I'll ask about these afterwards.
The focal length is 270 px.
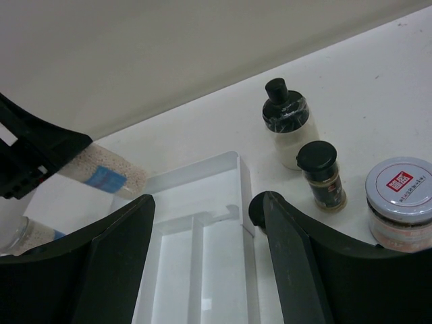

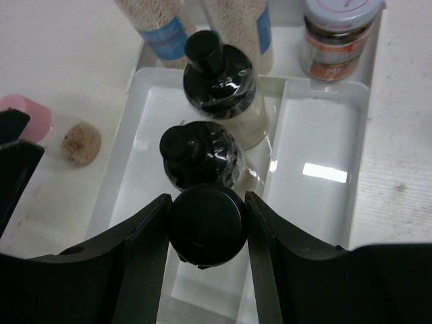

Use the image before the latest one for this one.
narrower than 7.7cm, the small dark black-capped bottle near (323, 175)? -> yes
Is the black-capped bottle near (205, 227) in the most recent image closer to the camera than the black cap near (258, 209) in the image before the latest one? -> yes
